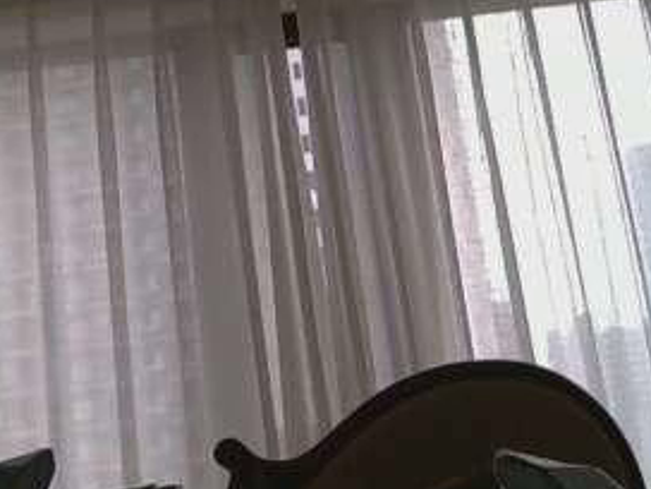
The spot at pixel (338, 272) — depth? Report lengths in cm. ~263.0 cm
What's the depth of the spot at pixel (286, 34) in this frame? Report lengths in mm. ~2835 mm
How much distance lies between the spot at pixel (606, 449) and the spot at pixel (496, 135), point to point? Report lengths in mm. ~1116 mm
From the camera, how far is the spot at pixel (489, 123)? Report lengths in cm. ~275.2 cm
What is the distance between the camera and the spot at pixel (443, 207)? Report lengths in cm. ~269.3 cm
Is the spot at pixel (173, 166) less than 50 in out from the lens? no
